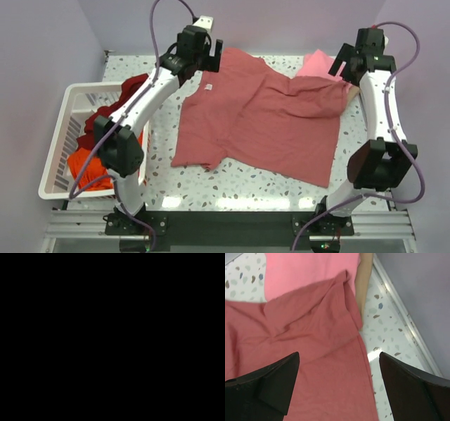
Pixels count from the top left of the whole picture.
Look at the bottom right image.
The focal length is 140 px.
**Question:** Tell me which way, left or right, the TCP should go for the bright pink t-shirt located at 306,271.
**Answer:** left

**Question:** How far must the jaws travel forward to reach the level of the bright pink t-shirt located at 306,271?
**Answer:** 9.3 inches

